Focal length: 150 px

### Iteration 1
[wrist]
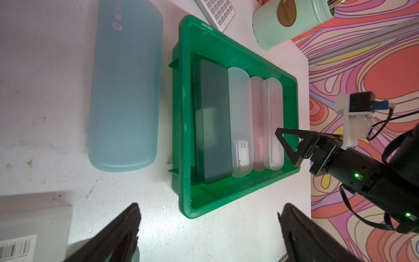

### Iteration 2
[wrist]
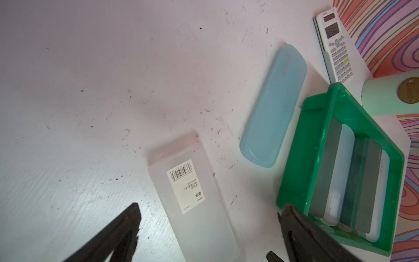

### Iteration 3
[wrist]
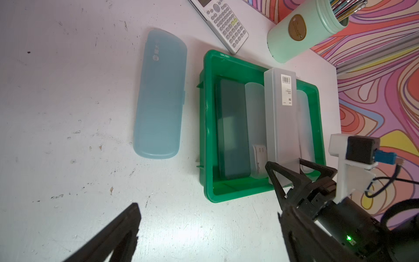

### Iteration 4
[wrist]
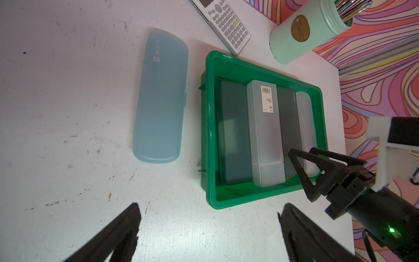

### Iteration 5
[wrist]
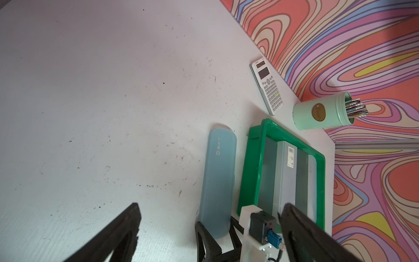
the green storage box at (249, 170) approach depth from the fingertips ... 0.219 m
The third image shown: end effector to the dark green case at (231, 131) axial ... 0.209 m
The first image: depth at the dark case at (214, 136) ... 0.257 m
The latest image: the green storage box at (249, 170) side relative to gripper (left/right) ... Right
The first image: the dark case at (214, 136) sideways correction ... Right by 0.007 m
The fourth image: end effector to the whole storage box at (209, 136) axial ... 0.141 m
